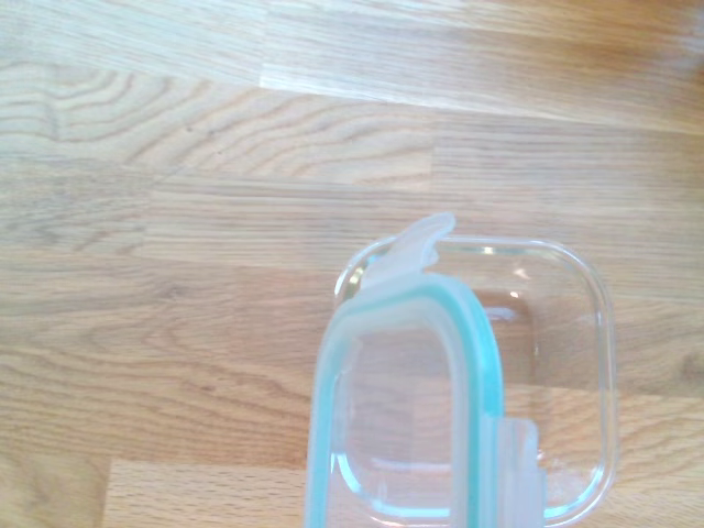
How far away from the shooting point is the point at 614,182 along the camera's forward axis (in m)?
0.379

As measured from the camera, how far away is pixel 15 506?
0.316 m

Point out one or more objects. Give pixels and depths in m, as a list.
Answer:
- food container (585, 330): 0.361 m
- lid (402, 418): 0.336 m

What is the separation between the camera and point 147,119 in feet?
1.174

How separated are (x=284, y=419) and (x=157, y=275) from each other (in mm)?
99

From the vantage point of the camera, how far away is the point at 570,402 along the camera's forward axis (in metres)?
0.353

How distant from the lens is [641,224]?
37.6 centimetres

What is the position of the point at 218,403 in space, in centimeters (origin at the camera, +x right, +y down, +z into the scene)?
(-7.2, 6.8, 33.4)

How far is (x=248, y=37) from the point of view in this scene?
14.67 inches

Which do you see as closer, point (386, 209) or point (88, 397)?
point (88, 397)

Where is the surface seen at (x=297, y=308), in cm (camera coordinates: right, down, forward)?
(-3.4, 2.1, 34.7)

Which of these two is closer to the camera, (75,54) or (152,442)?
(152,442)

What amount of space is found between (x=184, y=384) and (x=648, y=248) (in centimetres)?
26.4

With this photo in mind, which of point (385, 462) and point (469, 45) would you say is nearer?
point (385, 462)

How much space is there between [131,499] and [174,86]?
0.216 metres

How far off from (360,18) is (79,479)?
0.287m

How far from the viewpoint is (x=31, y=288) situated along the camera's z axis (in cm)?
33.5

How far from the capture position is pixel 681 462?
0.353m
